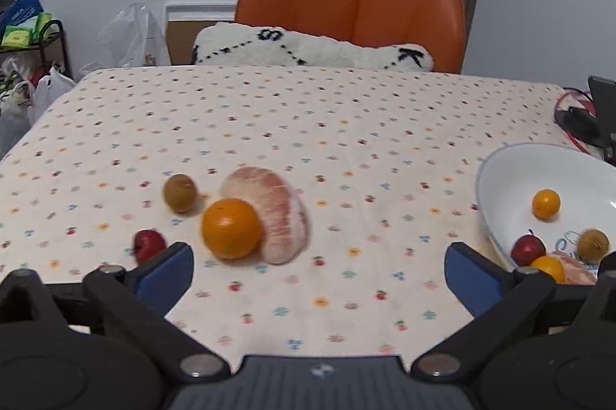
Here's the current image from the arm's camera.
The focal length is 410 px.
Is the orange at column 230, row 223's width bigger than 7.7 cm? Nope
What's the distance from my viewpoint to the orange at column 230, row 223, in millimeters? Approx. 236 mm
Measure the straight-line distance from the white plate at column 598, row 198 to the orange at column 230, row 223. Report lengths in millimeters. Approx. 315 mm
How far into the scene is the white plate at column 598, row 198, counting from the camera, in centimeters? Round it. Approx. 31 cm
